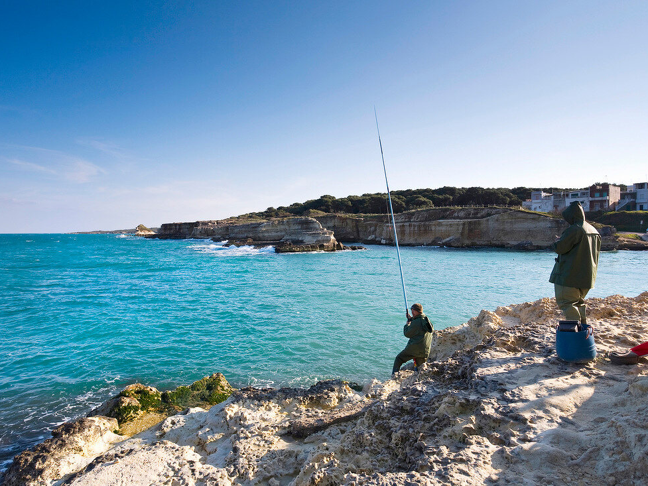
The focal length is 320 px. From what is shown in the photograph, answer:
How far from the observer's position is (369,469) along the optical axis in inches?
118

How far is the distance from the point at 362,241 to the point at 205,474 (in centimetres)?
5906

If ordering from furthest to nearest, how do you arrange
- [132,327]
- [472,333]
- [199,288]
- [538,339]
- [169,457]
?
[199,288] → [132,327] → [472,333] → [538,339] → [169,457]

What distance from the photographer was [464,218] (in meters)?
49.0

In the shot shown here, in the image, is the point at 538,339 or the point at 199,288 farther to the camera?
the point at 199,288

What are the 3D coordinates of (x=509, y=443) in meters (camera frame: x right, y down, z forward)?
(1.57, 1.71, 2.69)

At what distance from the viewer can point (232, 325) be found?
1172 centimetres

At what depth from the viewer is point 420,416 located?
3436mm

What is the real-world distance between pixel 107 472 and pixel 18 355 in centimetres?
874

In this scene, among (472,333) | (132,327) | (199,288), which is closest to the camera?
(472,333)

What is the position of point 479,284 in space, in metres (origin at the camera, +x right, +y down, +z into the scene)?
(8.61, 2.32, 17.52)

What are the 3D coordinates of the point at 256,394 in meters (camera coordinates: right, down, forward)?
(-1.08, 2.44, 5.18)

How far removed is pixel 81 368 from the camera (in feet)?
28.2

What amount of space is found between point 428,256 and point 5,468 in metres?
33.5

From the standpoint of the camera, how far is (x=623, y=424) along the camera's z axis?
8.07 ft

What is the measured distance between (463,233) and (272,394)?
47270 millimetres

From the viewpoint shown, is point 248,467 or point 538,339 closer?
point 248,467

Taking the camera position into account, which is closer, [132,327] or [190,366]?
[190,366]

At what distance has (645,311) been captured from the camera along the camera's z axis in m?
6.42

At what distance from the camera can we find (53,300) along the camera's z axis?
16.7 metres

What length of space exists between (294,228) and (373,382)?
1791 inches

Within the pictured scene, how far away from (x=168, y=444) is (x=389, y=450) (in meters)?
2.79

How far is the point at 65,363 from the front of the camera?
890 centimetres
